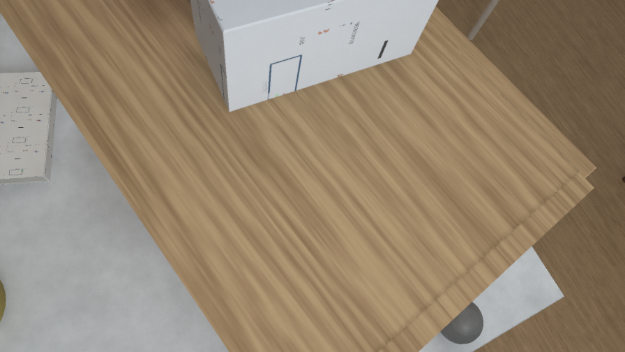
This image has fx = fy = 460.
(1) What's the camera depth reading for point 558,22? Give it in m. Roughly is fine. Tell me briefly.
Solution: It's roughly 2.13 m from the lens.
(2) How far is point 581,186 away from point 157,218? Give it in m. Roughly is fine. Tell me briefly.
Solution: I get 0.26 m.
(3) How far would I have to move to get from point 6,140 to point 36,160 in a straight line? Give it in m. Roughly is fine. Tell me briefly.
Solution: Roughly 0.06 m in a straight line.
(4) What distance is point 68,261 from the camera at? Give it in m. Roughly is fine. Tell me briefly.
Solution: The depth is 0.68 m.
(5) From the camera's viewpoint, is point 157,218 closer in than point 36,160?
Solution: yes
(6) How far into the scene is point 581,186, counting from the camera? Give it in m. Roughly is fine. Tell me briefly.
Solution: Somewhere near 0.30 m.
